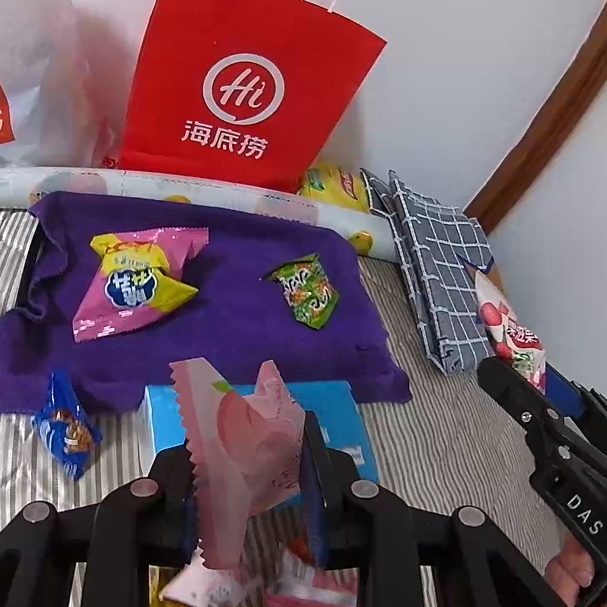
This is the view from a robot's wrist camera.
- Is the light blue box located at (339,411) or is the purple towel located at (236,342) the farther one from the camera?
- That would be the purple towel.
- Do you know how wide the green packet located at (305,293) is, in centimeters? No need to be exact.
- Around 5cm across.
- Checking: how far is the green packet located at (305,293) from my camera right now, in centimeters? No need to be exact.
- Its depth is about 35cm.
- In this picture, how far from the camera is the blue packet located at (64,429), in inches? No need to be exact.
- I'd estimate 8in.
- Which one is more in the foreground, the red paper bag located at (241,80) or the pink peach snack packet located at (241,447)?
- Going with the pink peach snack packet.
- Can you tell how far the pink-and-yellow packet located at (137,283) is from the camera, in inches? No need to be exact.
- Approximately 10in.
